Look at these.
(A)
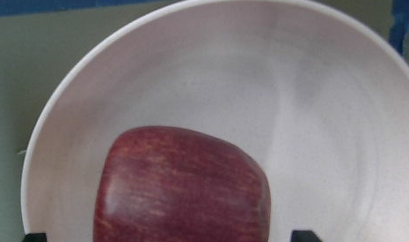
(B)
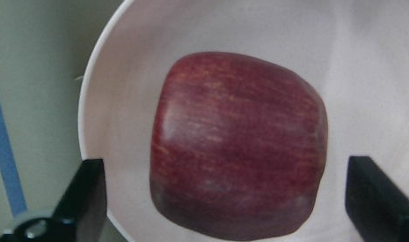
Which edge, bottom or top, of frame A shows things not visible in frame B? Top
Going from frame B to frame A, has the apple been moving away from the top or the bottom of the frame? The top
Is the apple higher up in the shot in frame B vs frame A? Yes
